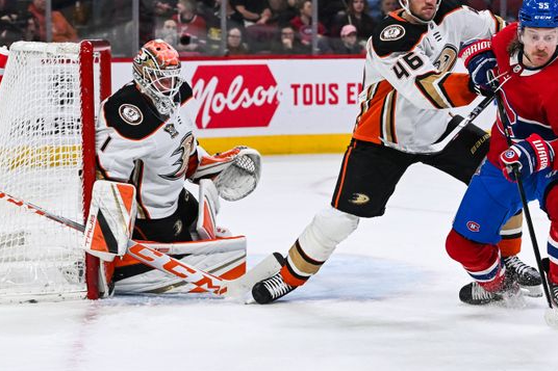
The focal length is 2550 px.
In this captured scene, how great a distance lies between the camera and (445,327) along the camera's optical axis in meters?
7.78

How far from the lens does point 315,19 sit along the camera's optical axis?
1868 centimetres

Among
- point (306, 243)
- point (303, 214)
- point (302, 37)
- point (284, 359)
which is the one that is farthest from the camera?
point (302, 37)

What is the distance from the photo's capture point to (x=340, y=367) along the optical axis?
683 cm

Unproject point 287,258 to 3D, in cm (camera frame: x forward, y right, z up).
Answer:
(844, 3, -24)

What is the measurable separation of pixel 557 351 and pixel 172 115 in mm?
1890

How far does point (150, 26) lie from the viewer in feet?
59.3

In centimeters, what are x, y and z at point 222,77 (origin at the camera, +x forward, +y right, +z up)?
(1793, -40, 76)

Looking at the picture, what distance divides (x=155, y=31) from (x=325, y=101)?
1387 millimetres

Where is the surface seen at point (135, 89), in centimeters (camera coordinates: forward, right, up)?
(844, -47, 32)

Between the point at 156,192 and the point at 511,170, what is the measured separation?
1.69 m

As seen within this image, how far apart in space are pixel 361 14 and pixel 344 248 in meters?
8.47

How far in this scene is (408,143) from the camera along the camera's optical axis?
8212mm

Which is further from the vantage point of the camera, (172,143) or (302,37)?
(302,37)

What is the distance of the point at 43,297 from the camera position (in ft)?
27.7

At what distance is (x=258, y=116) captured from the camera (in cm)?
1822

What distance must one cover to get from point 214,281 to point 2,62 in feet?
3.57

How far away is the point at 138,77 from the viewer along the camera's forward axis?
328 inches

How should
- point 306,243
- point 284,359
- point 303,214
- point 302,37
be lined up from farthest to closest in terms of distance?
point 302,37 → point 303,214 → point 306,243 → point 284,359

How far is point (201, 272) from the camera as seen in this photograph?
8633 mm

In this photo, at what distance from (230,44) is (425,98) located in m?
10.6

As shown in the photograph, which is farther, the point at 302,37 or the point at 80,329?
the point at 302,37

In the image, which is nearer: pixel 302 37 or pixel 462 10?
pixel 462 10
